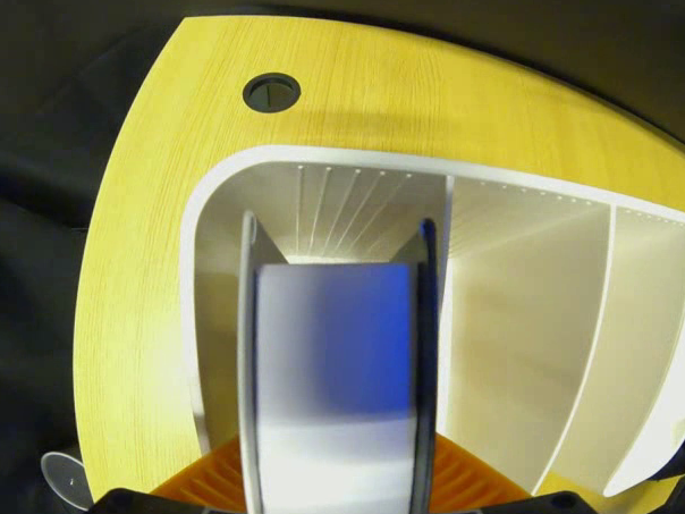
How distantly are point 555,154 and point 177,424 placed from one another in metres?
0.485

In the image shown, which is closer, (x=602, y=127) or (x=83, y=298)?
(x=83, y=298)

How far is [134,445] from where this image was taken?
238mm

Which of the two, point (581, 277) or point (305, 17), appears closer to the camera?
point (581, 277)

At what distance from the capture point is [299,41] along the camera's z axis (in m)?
0.317

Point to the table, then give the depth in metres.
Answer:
[152, 314], 0.259 metres

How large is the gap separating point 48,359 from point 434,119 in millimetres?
779

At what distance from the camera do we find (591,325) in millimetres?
132

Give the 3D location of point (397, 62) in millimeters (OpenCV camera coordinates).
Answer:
(57, -233, 330)

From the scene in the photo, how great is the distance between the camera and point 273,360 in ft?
0.237

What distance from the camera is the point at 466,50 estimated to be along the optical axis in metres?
0.346

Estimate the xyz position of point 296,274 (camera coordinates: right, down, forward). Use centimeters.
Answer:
(-1.0, 0.4, 7.8)

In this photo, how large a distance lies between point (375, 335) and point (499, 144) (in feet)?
1.103

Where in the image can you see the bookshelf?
(526, 336)

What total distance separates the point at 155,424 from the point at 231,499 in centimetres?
22.7

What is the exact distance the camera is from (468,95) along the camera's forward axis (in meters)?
0.338

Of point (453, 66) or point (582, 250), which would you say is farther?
point (453, 66)

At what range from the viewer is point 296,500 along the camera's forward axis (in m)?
0.063

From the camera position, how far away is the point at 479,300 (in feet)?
0.808

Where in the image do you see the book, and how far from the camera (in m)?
(336, 427), 0.068 m
